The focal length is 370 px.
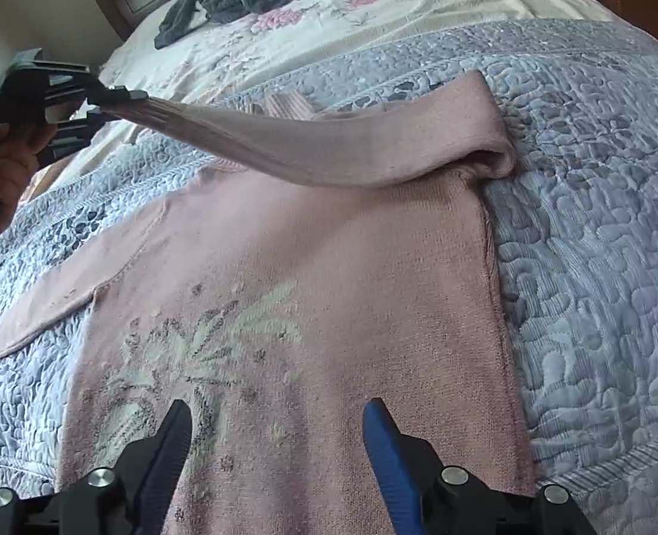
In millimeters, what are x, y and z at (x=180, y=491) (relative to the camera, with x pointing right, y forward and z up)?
(-111, 225, -172)

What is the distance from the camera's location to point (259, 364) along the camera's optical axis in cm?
27.6

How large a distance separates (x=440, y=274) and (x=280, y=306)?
0.438 ft

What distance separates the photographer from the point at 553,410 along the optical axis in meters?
0.185

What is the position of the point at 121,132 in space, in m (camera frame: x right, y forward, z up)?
(-0.464, 0.709, 0.330)

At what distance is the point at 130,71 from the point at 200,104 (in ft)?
2.356

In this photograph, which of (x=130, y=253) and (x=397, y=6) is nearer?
(x=130, y=253)

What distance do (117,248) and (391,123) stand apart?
1.317 ft

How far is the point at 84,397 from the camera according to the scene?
0.301 m

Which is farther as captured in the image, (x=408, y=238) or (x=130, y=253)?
(x=130, y=253)

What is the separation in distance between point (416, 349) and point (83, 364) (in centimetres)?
35.0

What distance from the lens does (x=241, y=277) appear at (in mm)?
347

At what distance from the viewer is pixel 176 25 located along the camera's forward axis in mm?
1029

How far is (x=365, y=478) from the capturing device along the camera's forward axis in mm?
204

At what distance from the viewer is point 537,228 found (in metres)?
0.260

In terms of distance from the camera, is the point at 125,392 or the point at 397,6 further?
the point at 397,6

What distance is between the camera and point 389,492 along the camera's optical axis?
0.273ft

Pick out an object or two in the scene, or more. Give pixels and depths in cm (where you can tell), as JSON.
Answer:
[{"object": "pink knitted sweater", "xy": [276, 293], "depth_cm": 31.5}, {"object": "bed", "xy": [634, 238]}]
